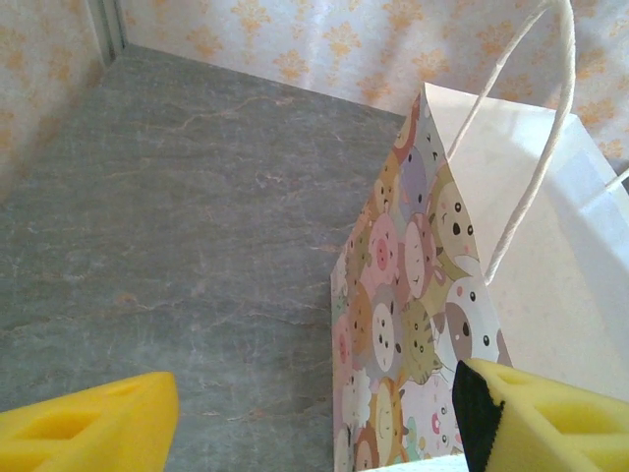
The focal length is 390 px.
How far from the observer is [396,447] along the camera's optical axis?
242mm

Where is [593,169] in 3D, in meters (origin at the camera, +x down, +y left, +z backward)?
(-0.044, -0.184, -0.248)

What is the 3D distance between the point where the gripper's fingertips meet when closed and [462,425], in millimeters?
36

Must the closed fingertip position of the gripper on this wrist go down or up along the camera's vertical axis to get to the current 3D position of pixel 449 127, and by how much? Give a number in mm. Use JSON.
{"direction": "up", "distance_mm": 105}

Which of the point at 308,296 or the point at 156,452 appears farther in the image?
the point at 308,296

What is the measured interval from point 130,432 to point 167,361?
0.336m

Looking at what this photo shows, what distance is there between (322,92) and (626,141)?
1.733 feet

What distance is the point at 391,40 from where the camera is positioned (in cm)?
58.0

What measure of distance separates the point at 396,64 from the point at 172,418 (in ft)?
2.063

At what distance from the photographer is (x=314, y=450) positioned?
361 mm

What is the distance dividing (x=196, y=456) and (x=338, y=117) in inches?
20.24

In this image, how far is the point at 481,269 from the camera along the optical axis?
172mm

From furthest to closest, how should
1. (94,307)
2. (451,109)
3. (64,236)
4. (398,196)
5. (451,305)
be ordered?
(64,236), (94,307), (398,196), (451,109), (451,305)

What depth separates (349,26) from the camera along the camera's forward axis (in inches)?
22.47

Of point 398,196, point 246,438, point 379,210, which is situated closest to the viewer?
point 398,196

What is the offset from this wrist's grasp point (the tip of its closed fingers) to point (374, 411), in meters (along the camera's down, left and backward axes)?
(0.095, -0.047, -0.193)

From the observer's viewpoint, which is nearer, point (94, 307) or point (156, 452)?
point (156, 452)

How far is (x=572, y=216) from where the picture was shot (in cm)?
26.1

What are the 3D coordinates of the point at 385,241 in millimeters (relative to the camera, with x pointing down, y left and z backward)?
(3, -58, -298)

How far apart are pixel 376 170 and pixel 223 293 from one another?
0.301m

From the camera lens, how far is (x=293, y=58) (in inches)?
24.55

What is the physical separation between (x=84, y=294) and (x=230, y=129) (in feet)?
0.995

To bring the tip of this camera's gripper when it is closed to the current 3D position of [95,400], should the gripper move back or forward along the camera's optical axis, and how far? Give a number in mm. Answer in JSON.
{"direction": "back", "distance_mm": 20}

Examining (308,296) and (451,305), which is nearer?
(451,305)

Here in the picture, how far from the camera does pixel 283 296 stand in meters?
0.442

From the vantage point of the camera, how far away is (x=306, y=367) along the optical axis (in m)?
0.402

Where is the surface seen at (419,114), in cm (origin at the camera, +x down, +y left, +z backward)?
(-8.0, -7.1, -25.1)
